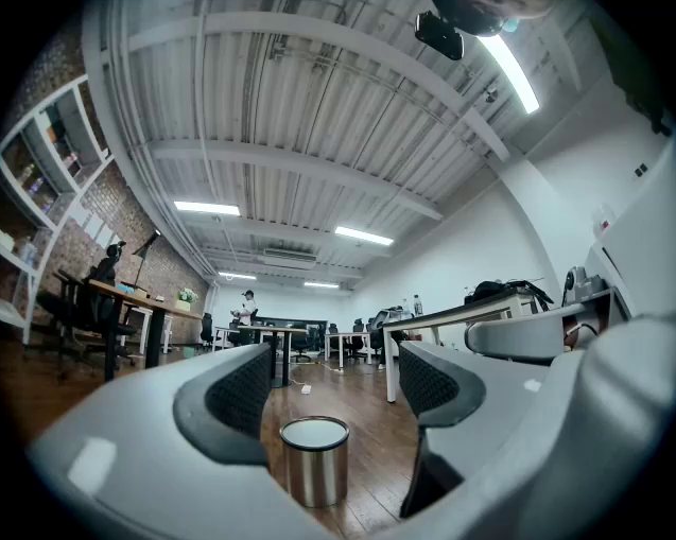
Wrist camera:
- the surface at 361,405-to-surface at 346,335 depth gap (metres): 2.24
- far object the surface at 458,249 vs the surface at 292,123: surface at 458,249
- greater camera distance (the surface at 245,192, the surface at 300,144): surface at 245,192
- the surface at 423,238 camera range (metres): 3.32
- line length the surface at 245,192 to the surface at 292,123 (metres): 1.51
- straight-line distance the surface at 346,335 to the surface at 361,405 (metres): 2.25
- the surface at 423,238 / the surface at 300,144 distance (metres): 3.04
